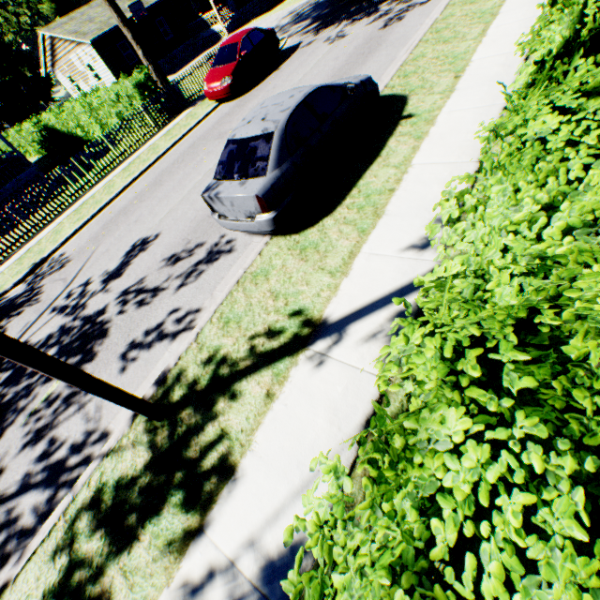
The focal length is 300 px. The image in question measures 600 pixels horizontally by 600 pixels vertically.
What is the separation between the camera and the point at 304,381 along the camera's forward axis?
370 cm

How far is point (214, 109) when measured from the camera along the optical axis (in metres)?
13.8

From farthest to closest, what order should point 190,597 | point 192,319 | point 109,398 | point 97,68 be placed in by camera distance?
point 97,68 > point 192,319 > point 109,398 > point 190,597

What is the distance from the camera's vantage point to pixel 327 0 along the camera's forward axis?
19.7 m

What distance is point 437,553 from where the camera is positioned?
1.03 metres

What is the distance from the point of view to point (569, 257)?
58.2 inches

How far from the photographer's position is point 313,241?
524 cm

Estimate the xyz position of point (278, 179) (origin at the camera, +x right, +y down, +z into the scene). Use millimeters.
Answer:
(-353, -2019, 5027)

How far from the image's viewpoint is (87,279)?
26.3 ft

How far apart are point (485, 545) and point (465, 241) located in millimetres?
1516

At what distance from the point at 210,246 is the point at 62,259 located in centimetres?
647

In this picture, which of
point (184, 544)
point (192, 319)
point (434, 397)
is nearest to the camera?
point (434, 397)

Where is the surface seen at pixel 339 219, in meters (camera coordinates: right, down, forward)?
(0.71, -1.42, 5.32)

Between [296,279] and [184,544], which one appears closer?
[184,544]

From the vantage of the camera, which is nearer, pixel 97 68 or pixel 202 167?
pixel 202 167

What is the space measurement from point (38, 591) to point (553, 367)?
17.8ft

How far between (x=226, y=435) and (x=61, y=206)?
14.5 metres

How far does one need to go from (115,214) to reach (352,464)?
11123mm

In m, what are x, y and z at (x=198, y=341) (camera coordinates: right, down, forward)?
(-1.63, 0.67, 4.82)

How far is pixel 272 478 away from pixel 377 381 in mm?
2403

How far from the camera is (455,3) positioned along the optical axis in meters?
9.88

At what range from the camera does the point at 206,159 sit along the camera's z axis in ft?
33.4

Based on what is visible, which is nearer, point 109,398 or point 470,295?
point 470,295
